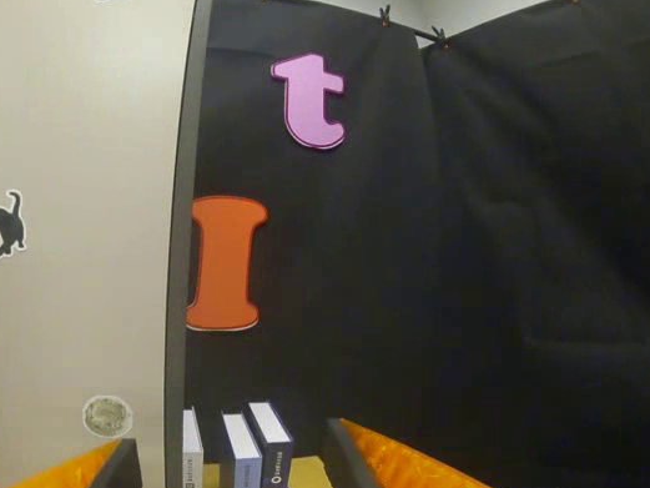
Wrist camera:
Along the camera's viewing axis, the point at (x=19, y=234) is 25.8 cm out.
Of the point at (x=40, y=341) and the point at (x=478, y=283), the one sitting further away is the point at (x=478, y=283).
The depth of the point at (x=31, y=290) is 26.0 cm.
